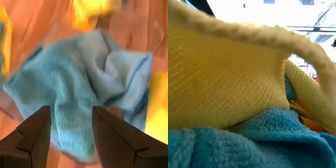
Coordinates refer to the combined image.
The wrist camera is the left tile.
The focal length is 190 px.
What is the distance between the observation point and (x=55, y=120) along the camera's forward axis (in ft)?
0.83

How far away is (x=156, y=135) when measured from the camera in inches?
11.00

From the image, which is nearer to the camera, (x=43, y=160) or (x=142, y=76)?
(x=43, y=160)

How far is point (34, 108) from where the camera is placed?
26.1 centimetres

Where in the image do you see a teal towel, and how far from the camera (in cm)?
(89, 81), 29.8 cm

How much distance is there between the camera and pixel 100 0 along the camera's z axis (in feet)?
1.31

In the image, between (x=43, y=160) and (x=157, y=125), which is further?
(x=157, y=125)

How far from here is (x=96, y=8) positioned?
40.1 cm

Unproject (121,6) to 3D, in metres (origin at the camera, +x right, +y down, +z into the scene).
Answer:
(0.090, -0.191, 0.471)

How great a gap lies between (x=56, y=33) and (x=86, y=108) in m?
0.21

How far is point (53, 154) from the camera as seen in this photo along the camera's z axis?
0.31 metres

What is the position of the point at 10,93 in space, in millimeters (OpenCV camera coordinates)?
(-102, 13, 243)

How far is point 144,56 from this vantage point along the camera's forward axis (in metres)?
0.30

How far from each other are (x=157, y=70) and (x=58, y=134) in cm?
27.7

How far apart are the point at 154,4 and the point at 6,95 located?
423 millimetres

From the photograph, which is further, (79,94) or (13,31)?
(13,31)

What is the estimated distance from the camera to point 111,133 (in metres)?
0.08

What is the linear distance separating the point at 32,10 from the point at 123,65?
0.25 m
